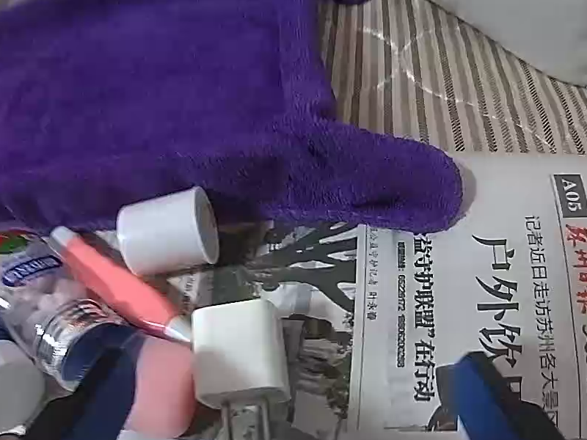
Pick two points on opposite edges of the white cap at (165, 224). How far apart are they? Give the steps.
True span ≈ 2.7 cm
Edge pixels: (159, 197), (175, 271)
Apparent span = √((175 - 159)² + (271 - 197)²) = 76 px
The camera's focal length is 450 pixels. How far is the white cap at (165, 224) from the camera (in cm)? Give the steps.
Depth = focal length · true span / apparent span = 450 · 2.7 / 76 = 16.0 cm
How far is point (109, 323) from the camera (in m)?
0.144
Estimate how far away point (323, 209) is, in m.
0.169
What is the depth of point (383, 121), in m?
0.203
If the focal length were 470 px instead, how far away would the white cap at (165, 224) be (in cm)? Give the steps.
Depth = focal length · true span / apparent span = 470 · 2.7 / 76 = 16.7 cm
